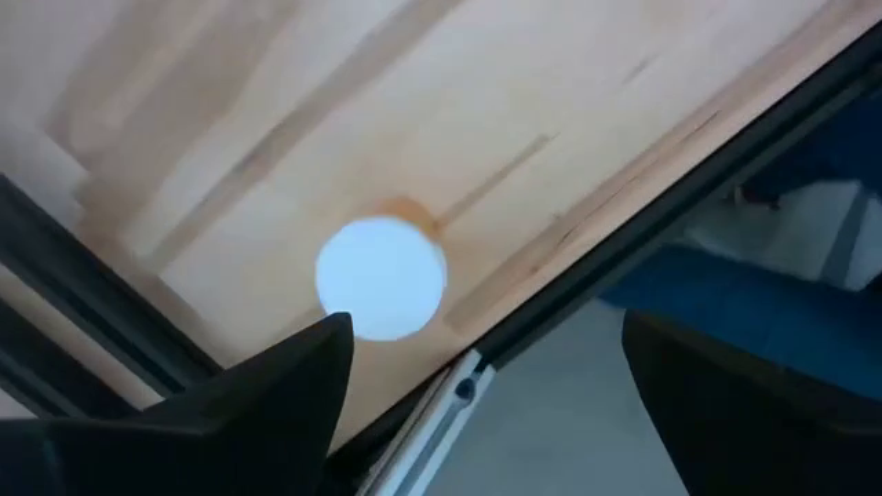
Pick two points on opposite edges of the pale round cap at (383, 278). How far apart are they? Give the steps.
Actual span ≈ 4.4 cm
Edge pixels: (331, 237), (431, 317)
Apparent span = √((431 − 331)² + (317 − 237)²) = 128 px
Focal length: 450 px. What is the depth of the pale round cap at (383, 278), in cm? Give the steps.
Distance = focal length × actual span / apparent span = 450 × 4.4 / 128 = 15.5 cm
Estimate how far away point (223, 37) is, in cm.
19.7
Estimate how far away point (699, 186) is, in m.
0.21
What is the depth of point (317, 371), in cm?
8.4
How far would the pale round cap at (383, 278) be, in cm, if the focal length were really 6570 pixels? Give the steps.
Distance = focal length × actual span / apparent span = 6570 × 4.4 / 128 = 225.8 cm
